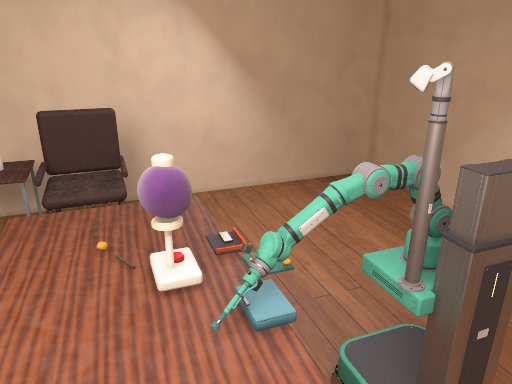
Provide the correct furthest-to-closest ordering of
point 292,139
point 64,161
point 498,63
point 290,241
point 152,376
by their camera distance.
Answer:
point 292,139 > point 498,63 > point 64,161 > point 290,241 > point 152,376

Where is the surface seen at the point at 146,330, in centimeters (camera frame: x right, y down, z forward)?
(-32.8, 41.5, 121.1)

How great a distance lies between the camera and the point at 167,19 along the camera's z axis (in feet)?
12.252

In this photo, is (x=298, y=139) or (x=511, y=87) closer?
(x=511, y=87)

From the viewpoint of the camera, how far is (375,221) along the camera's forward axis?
3708 millimetres

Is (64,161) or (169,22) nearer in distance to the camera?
(64,161)

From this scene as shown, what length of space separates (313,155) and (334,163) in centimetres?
32.4

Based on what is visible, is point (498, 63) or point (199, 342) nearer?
point (199, 342)

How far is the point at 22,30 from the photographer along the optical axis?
336.2cm

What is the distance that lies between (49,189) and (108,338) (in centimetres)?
202.5

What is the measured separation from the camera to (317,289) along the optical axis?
267.8cm

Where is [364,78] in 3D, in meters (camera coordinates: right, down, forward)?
(1.262, -1.320, 4.697)

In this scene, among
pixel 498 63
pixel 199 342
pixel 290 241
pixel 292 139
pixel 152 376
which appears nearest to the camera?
pixel 152 376

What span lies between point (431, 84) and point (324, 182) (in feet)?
5.003

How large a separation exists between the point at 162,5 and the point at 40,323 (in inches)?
127.14

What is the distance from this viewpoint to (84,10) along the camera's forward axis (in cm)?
347.5

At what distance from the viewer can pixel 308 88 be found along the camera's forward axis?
176.36 inches

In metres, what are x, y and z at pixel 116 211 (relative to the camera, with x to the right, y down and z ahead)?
(-0.712, 0.100, 2.061)

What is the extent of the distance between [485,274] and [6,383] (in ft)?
4.486

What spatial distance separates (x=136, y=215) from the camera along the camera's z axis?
201.5cm

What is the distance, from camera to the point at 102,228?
187.2 centimetres

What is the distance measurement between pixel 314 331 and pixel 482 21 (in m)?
2.987

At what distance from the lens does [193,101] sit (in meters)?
4.066
